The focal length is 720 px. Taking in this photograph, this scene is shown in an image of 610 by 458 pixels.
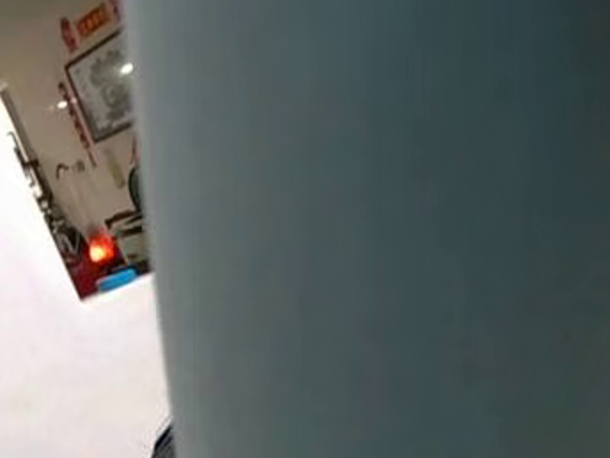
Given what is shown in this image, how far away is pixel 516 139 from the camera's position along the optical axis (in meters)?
0.055

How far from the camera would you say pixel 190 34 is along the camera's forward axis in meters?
0.066

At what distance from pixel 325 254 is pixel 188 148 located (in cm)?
1.8

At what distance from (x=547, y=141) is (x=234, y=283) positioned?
1.24 inches

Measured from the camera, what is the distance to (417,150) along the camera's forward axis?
61mm

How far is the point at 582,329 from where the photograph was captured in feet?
0.203

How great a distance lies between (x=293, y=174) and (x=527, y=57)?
0.075ft

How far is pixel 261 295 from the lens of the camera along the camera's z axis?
0.069m

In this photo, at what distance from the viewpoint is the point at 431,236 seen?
6.4cm

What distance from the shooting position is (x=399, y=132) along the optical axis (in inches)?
2.37

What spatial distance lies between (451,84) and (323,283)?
2.2cm

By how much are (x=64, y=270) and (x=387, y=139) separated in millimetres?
945

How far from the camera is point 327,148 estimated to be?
0.063 metres

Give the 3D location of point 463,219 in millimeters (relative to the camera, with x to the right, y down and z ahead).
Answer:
(14, -1, 62)

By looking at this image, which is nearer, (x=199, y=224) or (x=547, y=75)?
(x=547, y=75)

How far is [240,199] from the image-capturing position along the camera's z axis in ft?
0.227

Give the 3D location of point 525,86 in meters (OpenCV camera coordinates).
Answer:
(0.016, -0.010, 0.053)

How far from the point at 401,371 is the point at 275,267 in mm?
16

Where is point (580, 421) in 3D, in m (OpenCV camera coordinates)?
(0.026, 0.018, 0.065)
